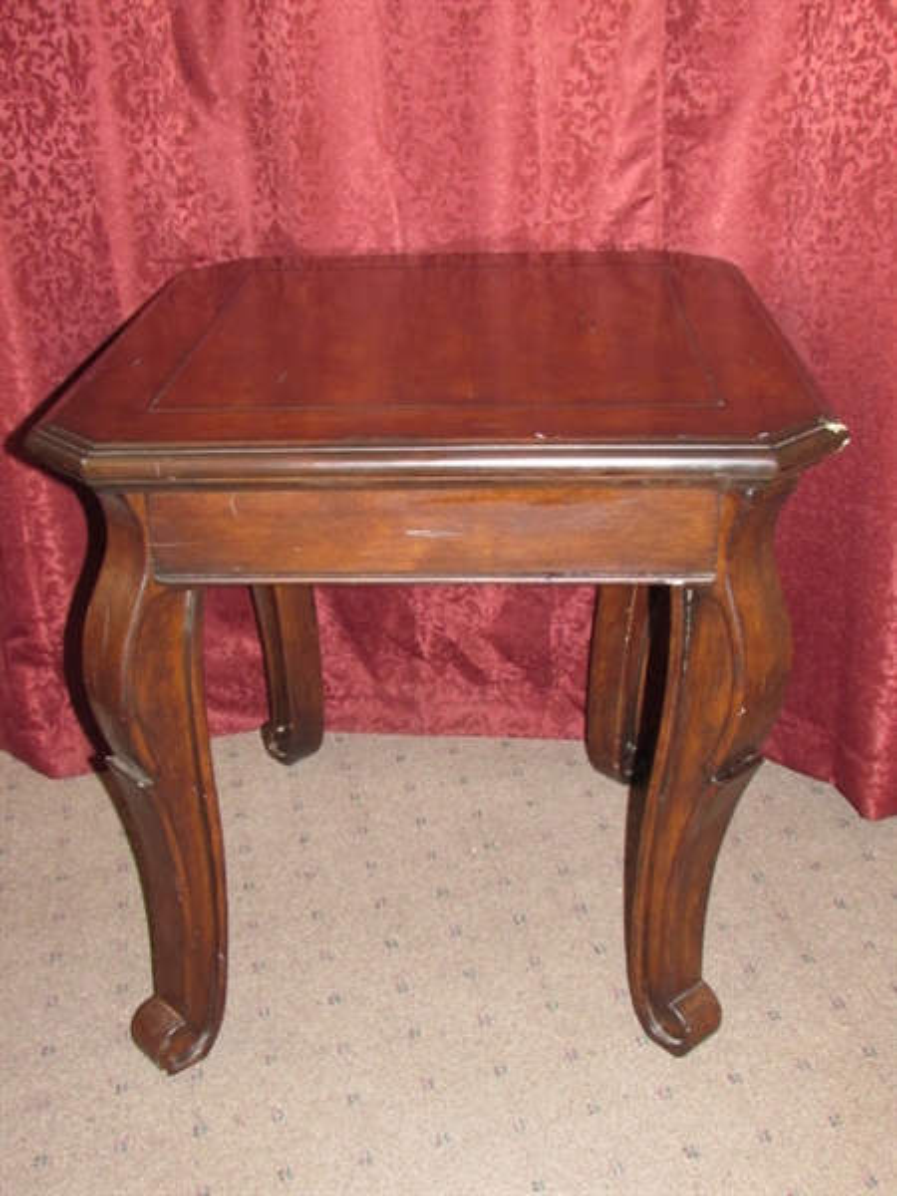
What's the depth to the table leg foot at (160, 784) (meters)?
approximately 1.66 m
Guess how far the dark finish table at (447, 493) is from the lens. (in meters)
approximately 1.50 m
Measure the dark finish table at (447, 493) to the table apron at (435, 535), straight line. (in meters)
approximately 0.04 m
